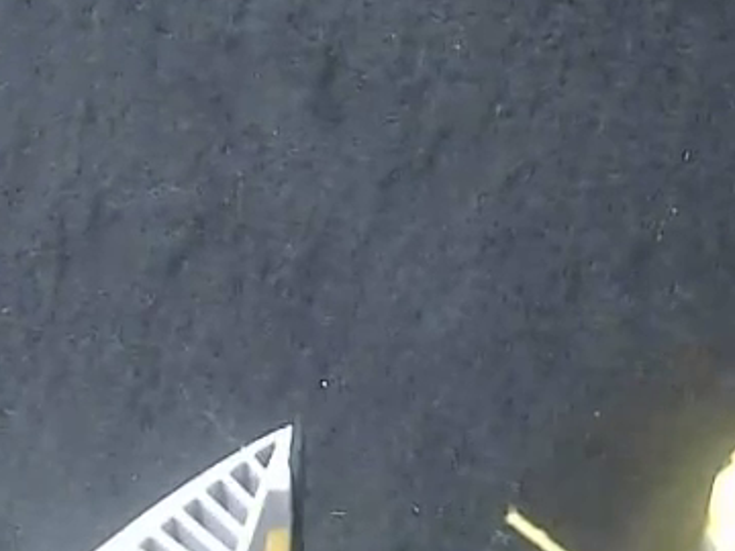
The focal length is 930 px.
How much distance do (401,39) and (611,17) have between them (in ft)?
0.153

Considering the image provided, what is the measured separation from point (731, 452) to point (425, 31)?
4.43 inches

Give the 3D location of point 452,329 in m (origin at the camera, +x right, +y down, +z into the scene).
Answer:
(0.018, 0.012, 0.197)

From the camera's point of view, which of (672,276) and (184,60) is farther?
(184,60)

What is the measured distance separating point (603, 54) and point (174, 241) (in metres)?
0.104

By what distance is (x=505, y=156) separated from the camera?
20.4 centimetres

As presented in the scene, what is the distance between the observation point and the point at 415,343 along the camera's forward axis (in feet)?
0.647

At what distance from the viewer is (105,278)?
214 millimetres

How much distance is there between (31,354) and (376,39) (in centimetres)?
10.6

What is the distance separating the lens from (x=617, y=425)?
186mm

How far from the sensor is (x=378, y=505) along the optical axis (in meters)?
0.190

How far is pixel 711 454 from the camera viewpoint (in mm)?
181

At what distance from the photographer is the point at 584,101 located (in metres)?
0.203

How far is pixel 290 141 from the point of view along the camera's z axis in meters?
0.213

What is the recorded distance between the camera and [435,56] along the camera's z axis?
8.34 inches

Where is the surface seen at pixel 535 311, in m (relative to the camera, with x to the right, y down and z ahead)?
(0.036, 0.008, 0.194)

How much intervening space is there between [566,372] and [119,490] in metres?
0.099

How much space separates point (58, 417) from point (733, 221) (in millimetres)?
152

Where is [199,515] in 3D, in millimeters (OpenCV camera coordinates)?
(-21, 30, 115)
